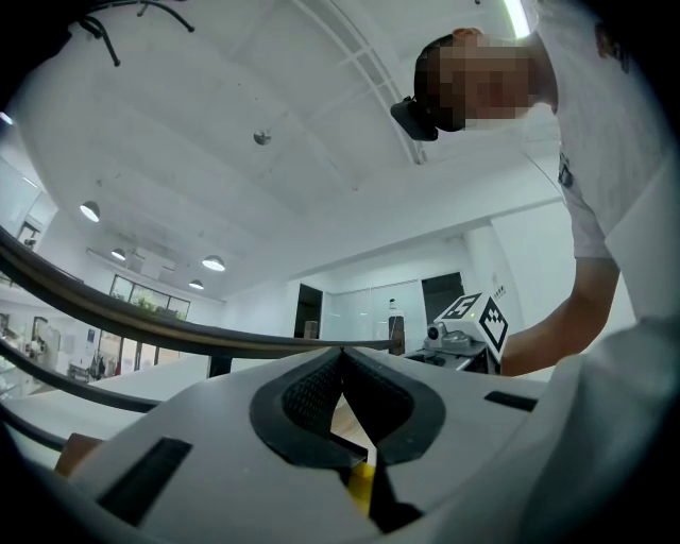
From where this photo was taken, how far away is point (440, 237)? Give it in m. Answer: Somewhere near 2.054 m.
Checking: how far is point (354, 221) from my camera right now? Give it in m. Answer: It's roughly 2.851 m from the lens.
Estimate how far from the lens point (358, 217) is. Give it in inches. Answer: I'd say 111.2 in.
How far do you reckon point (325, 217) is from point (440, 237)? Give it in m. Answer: Estimated: 2.305 m.
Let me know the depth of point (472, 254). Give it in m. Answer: Around 3.056 m.
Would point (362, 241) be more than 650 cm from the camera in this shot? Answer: No
